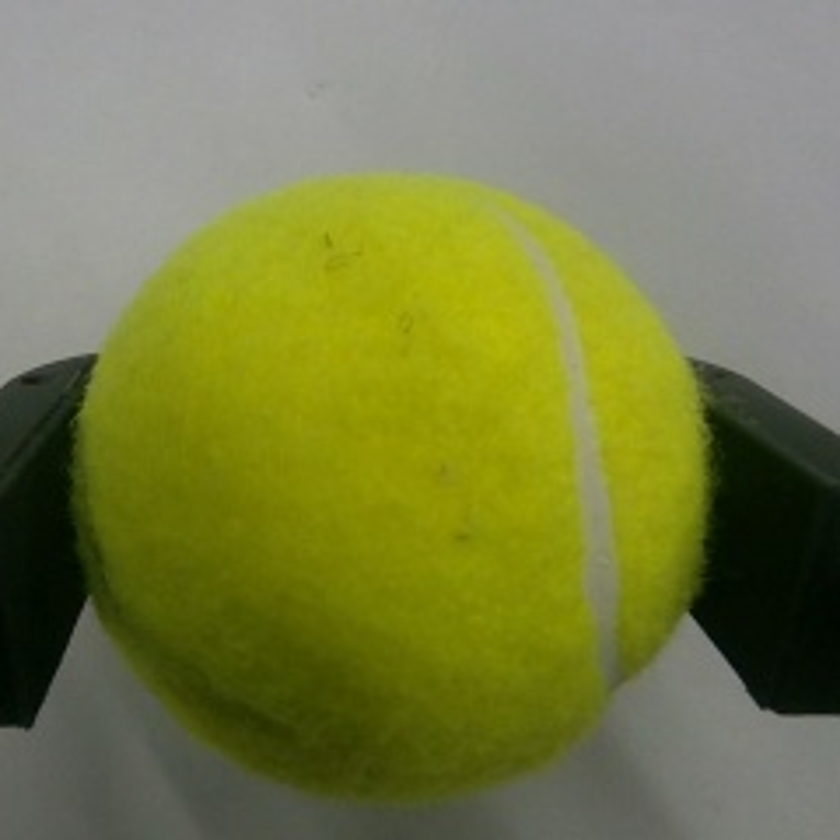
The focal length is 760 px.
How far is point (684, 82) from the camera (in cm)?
15.2
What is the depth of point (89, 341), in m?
0.133
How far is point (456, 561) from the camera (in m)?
0.061
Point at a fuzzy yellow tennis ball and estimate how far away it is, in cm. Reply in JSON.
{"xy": [390, 474], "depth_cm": 6.2}
